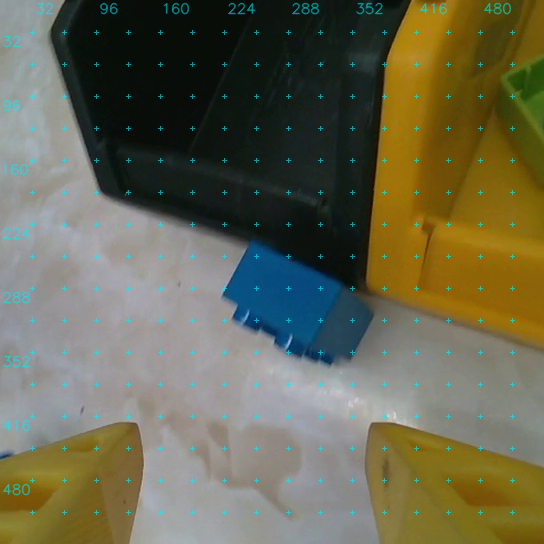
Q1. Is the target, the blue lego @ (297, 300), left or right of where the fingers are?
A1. right

